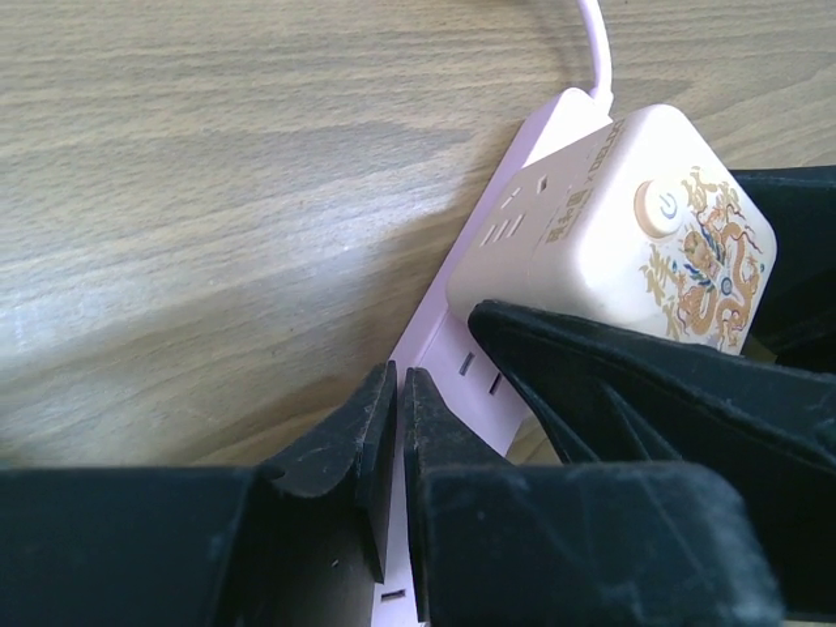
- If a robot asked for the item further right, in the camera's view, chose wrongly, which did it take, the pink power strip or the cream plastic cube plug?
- The pink power strip
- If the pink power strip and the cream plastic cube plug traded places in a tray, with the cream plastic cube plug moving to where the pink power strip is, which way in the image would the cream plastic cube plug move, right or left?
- Left
